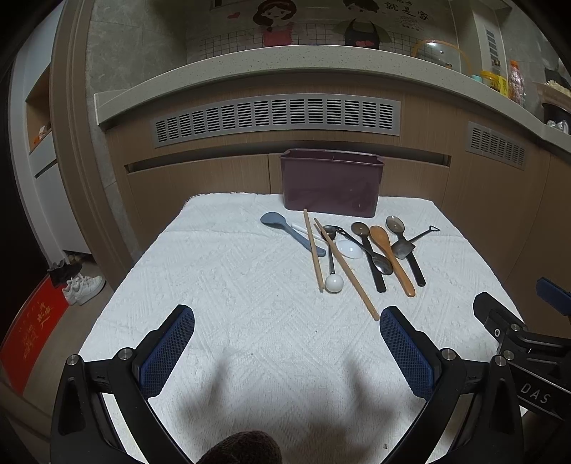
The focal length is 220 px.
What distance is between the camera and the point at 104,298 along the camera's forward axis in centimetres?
86.6

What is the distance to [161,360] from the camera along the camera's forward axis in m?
0.068

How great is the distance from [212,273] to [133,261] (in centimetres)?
53.9

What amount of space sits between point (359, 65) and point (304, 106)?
14.4 centimetres

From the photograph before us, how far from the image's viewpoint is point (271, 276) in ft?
0.887

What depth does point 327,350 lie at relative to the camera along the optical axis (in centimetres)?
18.3

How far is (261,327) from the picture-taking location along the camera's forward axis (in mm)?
208

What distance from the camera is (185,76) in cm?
33.2

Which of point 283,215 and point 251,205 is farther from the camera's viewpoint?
point 251,205

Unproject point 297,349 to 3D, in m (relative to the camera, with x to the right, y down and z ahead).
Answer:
(0.010, 0.101, 0.186)

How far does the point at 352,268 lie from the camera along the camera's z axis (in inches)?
10.86

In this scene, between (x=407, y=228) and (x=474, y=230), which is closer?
(x=407, y=228)

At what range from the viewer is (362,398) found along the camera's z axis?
0.458ft

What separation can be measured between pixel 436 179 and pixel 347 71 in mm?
316

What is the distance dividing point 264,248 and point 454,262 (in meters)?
0.296

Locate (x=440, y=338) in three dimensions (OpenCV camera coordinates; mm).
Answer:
(163, 103, 172)

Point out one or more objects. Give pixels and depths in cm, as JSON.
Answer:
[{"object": "white ball-ended ladle", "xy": [334, 282], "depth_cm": 23.9}, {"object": "grey-blue spatula", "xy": [298, 237], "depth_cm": 33.1}, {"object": "dark purple bin", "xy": [332, 182], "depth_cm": 36.5}, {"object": "small metal shovel", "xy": [410, 243], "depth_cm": 30.1}, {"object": "wooden spoon", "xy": [391, 259], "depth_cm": 27.7}, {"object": "white towel", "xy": [221, 286], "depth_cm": 25.8}]

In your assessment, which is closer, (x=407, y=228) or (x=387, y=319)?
(x=387, y=319)
